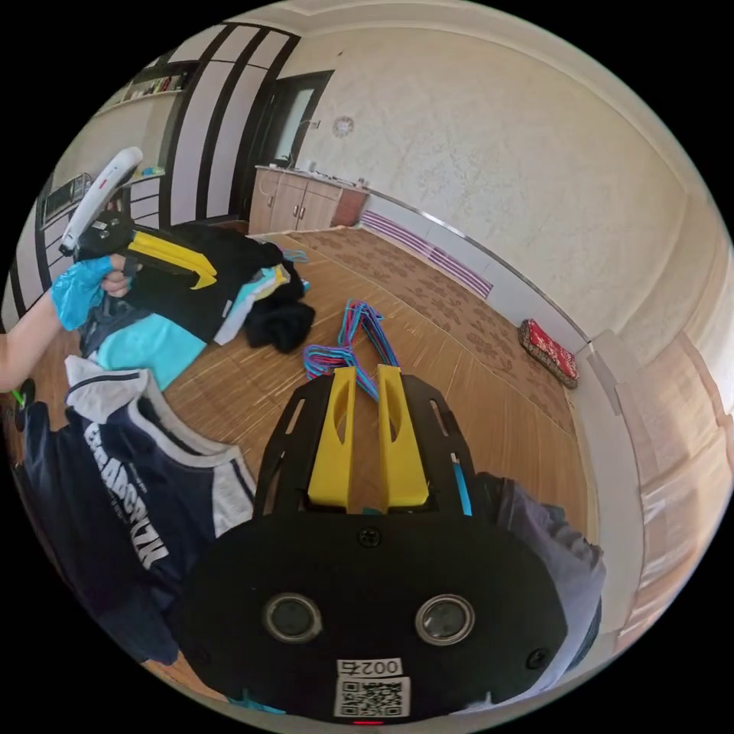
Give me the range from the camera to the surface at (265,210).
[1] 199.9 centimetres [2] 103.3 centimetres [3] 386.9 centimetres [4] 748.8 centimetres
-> [1] 199.9 centimetres
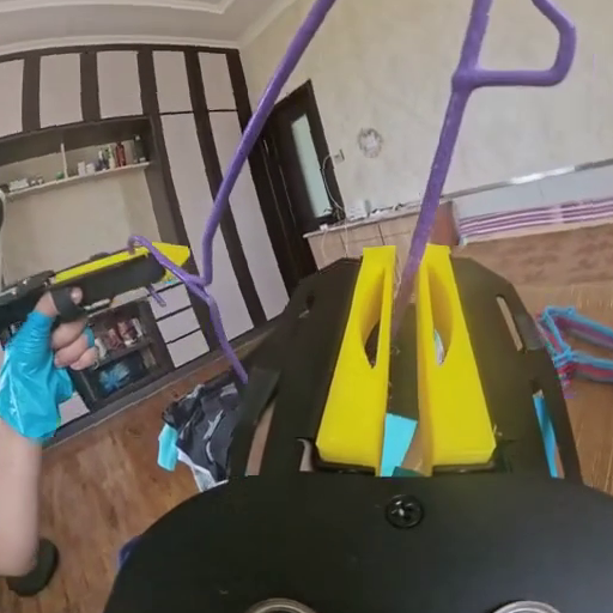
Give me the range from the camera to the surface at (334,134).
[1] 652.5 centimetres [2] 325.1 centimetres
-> [2] 325.1 centimetres
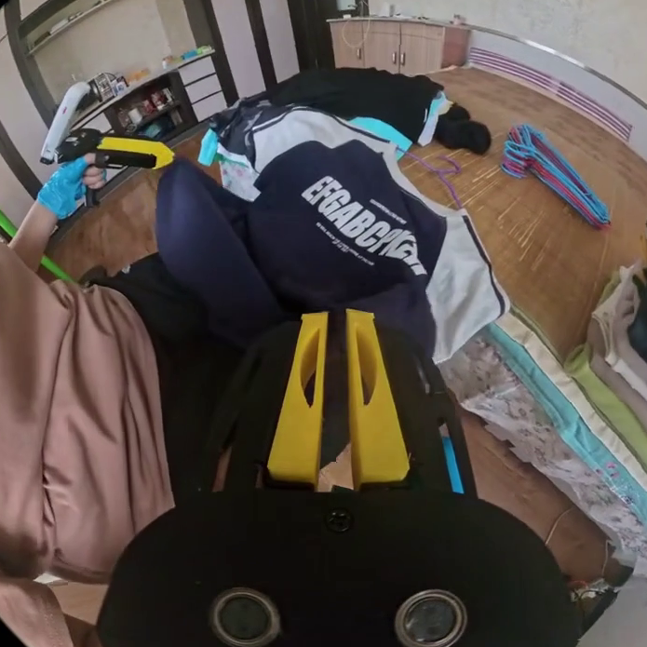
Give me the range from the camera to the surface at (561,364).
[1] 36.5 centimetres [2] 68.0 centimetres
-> [1] 36.5 centimetres
